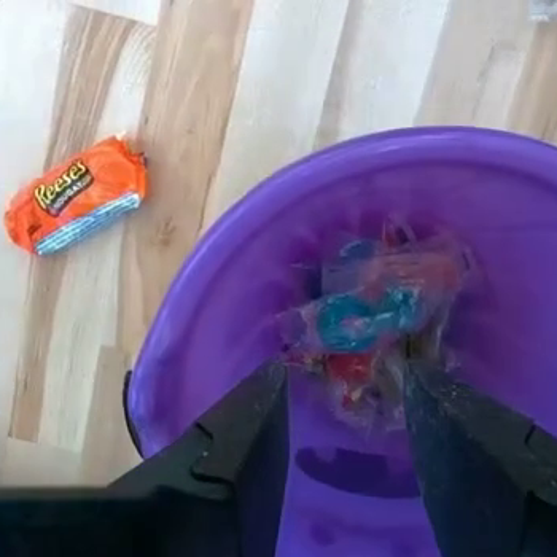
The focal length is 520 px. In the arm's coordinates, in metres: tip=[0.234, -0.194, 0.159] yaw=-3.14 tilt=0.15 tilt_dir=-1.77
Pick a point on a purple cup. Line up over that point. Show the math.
Purple cup: at (553, 319)
Spot straight below the gripper: (313, 265)
Error right in the image ≈ 0.085 m
Error up in the image ≈ -0.007 m
Image right, in the arm's axes = (cos(yaw), sin(yaw)) = (cos(-3.14), sin(-3.14)) = (-1.000, -0.002)
Image up, in the arm's axes = (-sin(yaw), cos(yaw)) = (0.002, -1.000)
Move = error right × image right + error up × image up = 0.085 × (-1.000, -0.002) + (-0.007) × (0.002, -1.000) = (-0.085, 0.007) m
New position = tip + move = (0.234, -0.194) + (-0.085, 0.007) = (0.149, -0.187) m
Length of the move = √((-0.085)² + 0.007²) = 0.085 m
Already lined up (within 0.02 m)? 0.085 ≥ 0.02, so no
